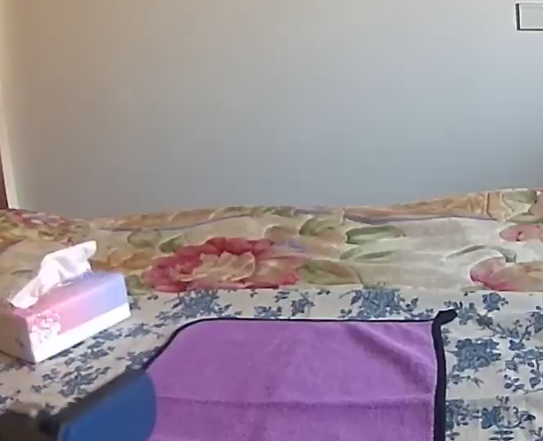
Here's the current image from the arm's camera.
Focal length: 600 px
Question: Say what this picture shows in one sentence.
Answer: The picture shows a purple towel and a tissue box on flower-patterned bedding in front of a plain wall.

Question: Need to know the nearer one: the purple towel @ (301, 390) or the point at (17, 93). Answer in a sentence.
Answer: It looks like the purple towel @ (301, 390) is nearer.

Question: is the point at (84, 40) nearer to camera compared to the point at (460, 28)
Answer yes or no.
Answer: no

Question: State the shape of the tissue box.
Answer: The tissue box is a rectangular block.

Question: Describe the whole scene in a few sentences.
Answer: A purple towel with a dark border lies on a white cloth with blue flowers, and a pink and white tissue box sits to its left. Behind them is a cream floral blanket with large pinkish-red flowers, in front of a plain pale wall. A dark blue and black object, probably part of the gripper, shows at the lower left.

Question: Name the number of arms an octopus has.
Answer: Eight arms

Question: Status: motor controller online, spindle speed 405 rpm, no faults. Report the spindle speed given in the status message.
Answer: 405 rpm

